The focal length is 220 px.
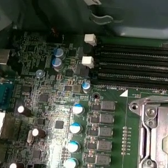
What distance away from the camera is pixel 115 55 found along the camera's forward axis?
0.191m

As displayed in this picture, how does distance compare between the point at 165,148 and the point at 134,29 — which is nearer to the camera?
the point at 165,148

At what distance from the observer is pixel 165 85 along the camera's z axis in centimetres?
17.6

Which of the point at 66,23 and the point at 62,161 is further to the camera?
the point at 66,23

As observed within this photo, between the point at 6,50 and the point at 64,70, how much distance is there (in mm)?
47

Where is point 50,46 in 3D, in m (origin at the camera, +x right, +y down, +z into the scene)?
(-0.029, -0.033, 0.204)

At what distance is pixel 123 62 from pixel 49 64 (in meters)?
0.064

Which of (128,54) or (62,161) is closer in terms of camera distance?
(62,161)

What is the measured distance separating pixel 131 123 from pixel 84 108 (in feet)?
0.129

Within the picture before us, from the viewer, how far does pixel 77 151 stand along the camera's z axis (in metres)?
0.166

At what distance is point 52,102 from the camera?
18.7 cm

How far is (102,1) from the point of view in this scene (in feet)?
0.547

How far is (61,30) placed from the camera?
20.5 centimetres

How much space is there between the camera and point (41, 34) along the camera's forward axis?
0.687 ft

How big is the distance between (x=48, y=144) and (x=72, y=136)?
0.019 m

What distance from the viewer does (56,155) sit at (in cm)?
17.2

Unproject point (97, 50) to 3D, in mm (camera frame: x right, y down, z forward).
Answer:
(11, -28, 184)
